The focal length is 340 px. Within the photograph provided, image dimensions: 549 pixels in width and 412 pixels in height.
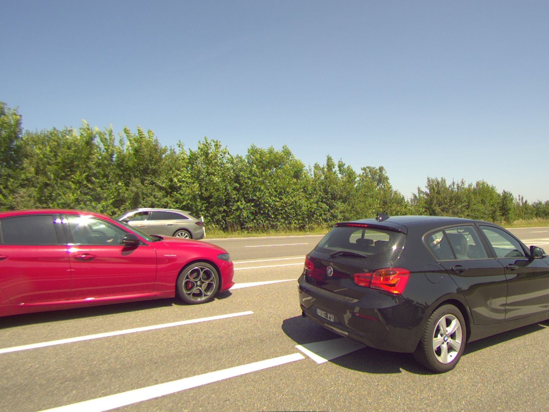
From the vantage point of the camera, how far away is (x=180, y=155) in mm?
21062

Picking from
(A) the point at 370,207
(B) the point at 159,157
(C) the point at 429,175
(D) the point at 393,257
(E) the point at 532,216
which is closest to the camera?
(D) the point at 393,257

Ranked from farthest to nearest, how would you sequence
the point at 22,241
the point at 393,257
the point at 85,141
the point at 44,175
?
the point at 85,141 → the point at 44,175 → the point at 22,241 → the point at 393,257

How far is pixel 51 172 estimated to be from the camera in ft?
58.2

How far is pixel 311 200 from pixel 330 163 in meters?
5.83

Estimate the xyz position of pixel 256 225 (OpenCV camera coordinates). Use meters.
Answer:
(-1.16, 1.20, 22.26)

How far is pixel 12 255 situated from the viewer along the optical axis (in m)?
4.37

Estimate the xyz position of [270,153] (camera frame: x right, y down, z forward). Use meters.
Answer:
(-0.20, -3.55, 23.82)

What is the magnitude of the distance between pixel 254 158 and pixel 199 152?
3569 mm

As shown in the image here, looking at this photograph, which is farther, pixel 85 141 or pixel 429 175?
pixel 429 175

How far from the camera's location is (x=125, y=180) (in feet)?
67.0

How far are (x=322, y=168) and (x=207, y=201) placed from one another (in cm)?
916

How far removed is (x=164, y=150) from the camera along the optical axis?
21.8 meters

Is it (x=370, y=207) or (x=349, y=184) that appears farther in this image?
(x=370, y=207)

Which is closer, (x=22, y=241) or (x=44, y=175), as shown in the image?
(x=22, y=241)

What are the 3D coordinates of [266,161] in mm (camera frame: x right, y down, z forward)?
(-532, -3027, 24173)

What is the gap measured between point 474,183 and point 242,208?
28.5 meters

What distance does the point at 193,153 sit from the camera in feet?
71.7

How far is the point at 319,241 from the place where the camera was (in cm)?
371

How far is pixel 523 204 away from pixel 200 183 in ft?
144

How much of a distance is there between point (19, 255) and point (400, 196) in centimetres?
3032

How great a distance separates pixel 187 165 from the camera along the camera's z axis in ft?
73.4

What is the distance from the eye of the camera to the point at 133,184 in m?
18.5
